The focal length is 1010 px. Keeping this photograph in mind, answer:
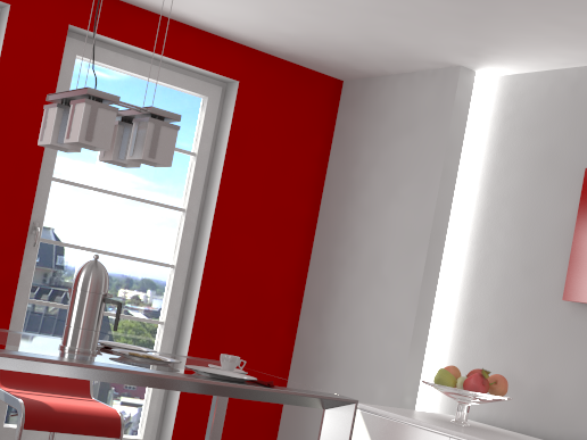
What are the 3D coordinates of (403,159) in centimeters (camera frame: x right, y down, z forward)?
(58, -31, 534)

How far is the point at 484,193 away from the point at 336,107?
3.84ft

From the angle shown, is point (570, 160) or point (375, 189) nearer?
point (570, 160)

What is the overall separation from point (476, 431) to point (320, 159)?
2.14 meters

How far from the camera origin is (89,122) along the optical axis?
9.11 ft

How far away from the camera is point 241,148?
551 centimetres

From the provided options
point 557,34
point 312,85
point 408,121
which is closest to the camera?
point 557,34

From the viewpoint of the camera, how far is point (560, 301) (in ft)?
15.1

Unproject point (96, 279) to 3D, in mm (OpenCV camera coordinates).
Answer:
(-569, 171, 2888)

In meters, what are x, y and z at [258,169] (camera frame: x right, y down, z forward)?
(-0.19, -0.27, 5.58)

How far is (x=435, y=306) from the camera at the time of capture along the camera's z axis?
5219 millimetres

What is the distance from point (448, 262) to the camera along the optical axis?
5.21 metres

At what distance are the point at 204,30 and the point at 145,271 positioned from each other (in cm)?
131

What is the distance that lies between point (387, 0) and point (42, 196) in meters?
1.94

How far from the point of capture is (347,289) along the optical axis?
5487 millimetres

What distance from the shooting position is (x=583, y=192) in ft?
14.9

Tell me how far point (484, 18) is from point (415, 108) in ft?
3.41

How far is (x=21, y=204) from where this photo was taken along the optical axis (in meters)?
4.80

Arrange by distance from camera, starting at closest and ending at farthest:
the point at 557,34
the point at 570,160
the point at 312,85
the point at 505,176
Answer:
the point at 557,34 → the point at 570,160 → the point at 505,176 → the point at 312,85

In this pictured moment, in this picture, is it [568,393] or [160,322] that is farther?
[160,322]

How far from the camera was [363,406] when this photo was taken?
14.7ft

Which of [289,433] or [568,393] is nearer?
[568,393]

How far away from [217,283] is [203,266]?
130mm
